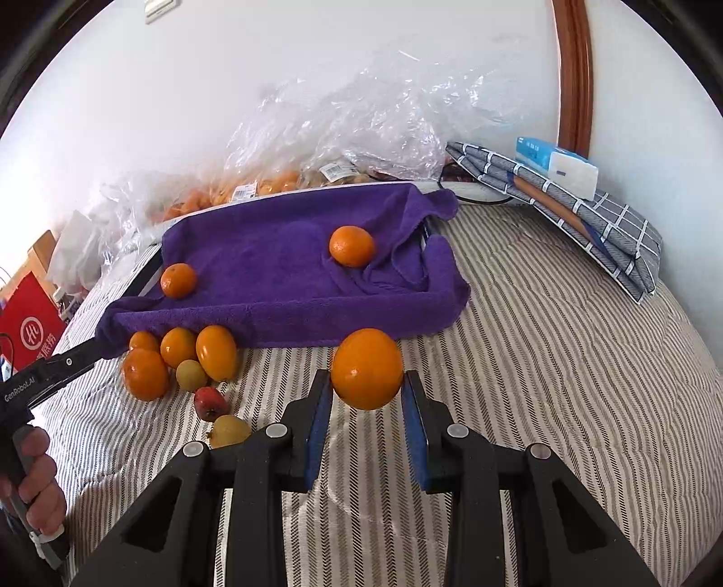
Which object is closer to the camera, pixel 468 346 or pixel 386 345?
pixel 386 345

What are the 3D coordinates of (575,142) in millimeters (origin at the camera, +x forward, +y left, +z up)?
(389, -447, 351)

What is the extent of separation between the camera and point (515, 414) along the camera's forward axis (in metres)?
0.15

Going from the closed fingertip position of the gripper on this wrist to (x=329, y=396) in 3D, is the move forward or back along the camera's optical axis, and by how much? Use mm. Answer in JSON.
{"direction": "back", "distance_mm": 22}

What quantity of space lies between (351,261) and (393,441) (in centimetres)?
15.3

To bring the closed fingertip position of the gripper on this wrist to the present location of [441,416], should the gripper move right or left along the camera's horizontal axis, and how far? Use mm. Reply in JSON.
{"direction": "right", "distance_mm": 24}

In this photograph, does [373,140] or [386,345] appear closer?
[386,345]

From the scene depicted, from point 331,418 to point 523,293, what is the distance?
187 mm

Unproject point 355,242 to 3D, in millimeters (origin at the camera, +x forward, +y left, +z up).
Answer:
(237, 10, 56)

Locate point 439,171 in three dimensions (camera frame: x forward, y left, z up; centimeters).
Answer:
(31.0, -9.1, 16.9)

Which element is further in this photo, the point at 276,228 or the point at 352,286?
the point at 276,228

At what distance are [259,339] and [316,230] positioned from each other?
0.15 metres

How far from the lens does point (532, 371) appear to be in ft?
0.54

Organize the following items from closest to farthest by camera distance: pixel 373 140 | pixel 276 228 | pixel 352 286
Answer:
1. pixel 352 286
2. pixel 276 228
3. pixel 373 140

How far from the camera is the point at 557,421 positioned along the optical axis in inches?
5.34

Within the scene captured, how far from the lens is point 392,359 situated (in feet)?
0.38

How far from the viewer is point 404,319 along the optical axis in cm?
18.1

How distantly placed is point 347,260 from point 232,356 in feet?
0.41

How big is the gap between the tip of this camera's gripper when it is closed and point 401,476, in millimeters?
58

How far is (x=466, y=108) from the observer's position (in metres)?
0.23

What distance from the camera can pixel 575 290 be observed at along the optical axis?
0.21m

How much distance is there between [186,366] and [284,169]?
0.36 m

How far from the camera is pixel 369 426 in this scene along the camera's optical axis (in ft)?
0.50

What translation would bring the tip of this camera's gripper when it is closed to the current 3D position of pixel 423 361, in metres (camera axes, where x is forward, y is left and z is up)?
(0.053, -0.037, 0.000)

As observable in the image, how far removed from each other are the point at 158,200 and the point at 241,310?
14.43 inches

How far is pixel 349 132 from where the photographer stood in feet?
1.22

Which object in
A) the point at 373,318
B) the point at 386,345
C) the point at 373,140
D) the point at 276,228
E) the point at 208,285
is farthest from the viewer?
the point at 373,140
